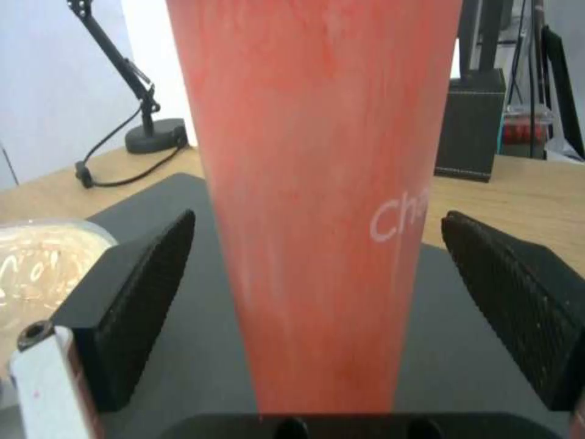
Query: Distance of the spot at pixel (116,422) from camera < 13 centimeters? Answer in JSON.
Result: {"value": false}
Query: Distance of the spot at pixel (197,402) from camera < 43 centimeters? Answer in JSON.
Result: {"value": true}
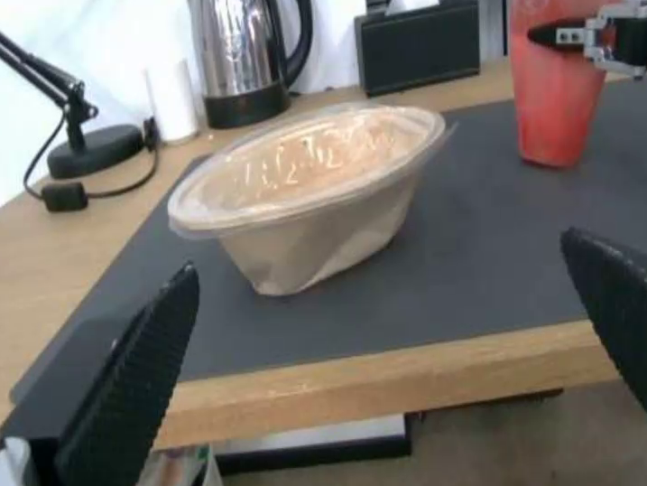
Query: Distance of the spot at pixel (302,5) from camera < 50 centimeters? Answer in JSON.
Result: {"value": false}
Query: Distance of the spot at pixel (214,207) from camera < 15 centimeters? Answer in JSON.
Result: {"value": false}
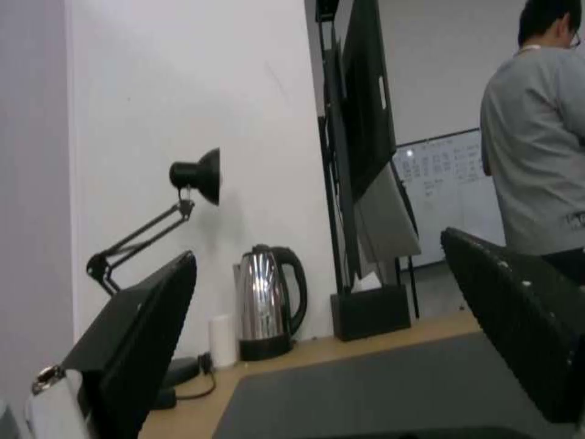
Query: Distance of the spot at pixel (410,332) from camera < 100 centimeters? Answer in JSON.
Result: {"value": true}
Query: Distance of the spot at pixel (386,291) from camera < 50 centimeters? Answer in JSON.
Result: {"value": false}
